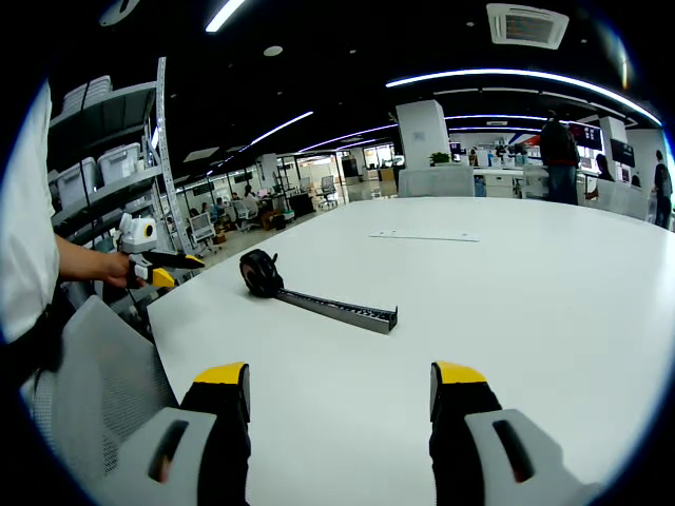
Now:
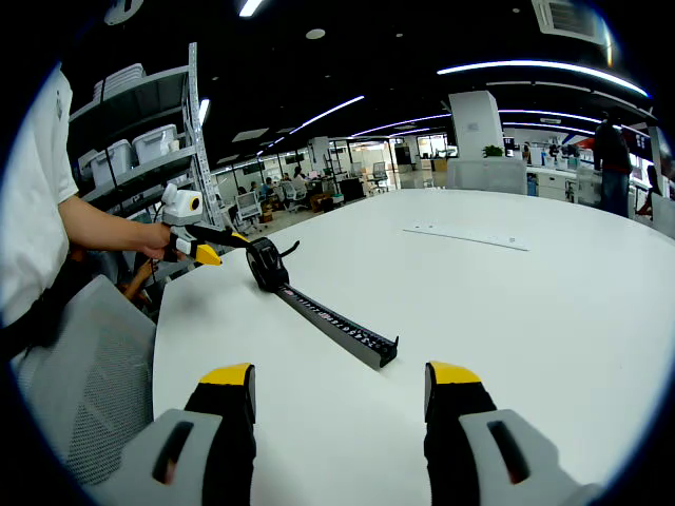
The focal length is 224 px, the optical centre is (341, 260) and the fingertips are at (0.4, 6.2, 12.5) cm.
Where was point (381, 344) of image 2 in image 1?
[385, 315]
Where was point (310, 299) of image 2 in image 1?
[312, 297]
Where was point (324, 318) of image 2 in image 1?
[331, 307]
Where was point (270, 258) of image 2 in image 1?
[268, 267]
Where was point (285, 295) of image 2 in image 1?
[285, 297]
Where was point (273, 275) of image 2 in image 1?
[271, 282]
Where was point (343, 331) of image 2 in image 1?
[351, 313]
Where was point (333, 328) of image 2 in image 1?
[342, 312]
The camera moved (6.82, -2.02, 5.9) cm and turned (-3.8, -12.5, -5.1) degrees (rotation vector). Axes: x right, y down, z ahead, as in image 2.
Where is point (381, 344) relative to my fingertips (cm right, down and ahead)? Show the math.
In image 1: (385, 315)
Lens distortion: small
Without the rotation = (385, 315) rotated by (3.8, 12.5, 5.1) degrees = (433, 309)
Parallax in x = 433 − 381 = 52 px
Pixels from centre = 433 − 341 = 92 px
Depth = (focal length × move right − pixels from centre × move ahead) / parallax = (224 × 6.82 − 92 × 5.9) / 52 = (1527.68 − 542.8) / 52 = 984.88 / 52 = 18.9 cm
Right of the camera ≈ 3.6 cm
Down from the camera ≈ 7.6 cm
From the fingertips = (right, down, depth) − fingertips = (3.6, 7.6, 18.9) − (0.4, 6.2, 12.5) = (3.2, 1.4, 6.4) cm
If I closed now, would that point be between the fingertips? no
